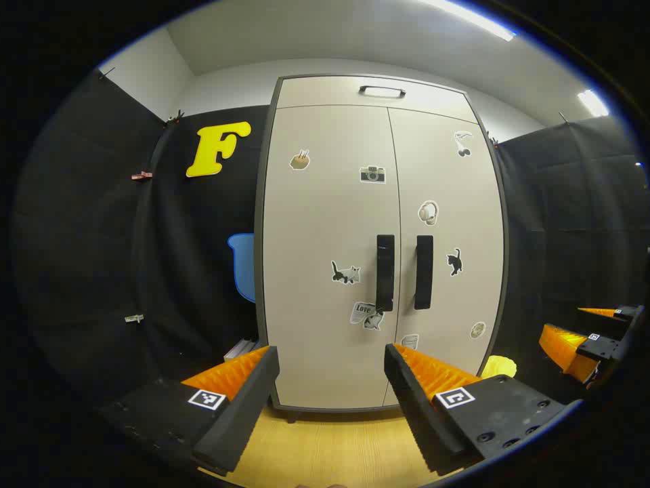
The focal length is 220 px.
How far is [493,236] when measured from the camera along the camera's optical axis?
359 mm

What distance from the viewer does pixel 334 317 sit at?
383mm

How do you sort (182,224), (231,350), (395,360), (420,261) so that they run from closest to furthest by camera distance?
(395,360) < (420,261) < (231,350) < (182,224)

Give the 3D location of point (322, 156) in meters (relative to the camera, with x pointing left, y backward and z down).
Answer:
(0.005, -0.393, -0.195)

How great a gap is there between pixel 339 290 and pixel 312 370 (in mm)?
211

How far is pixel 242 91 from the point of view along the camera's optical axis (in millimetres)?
833

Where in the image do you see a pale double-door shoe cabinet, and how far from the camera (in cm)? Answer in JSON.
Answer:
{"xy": [382, 244], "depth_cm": 34.5}

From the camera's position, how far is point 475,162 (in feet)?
1.202

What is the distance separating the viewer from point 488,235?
360mm

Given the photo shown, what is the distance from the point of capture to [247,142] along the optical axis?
32.13 inches

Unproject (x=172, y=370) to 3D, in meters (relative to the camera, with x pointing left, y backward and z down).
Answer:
(0.786, -0.709, 0.722)

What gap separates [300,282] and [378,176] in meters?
0.267

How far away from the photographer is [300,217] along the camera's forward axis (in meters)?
0.390

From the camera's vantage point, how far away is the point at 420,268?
0.334 m

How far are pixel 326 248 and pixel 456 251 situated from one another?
25.5 centimetres

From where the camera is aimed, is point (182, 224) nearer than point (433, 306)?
No

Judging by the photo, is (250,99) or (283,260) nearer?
(283,260)

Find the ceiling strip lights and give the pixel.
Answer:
[473,17]

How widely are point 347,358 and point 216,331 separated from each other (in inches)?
26.75
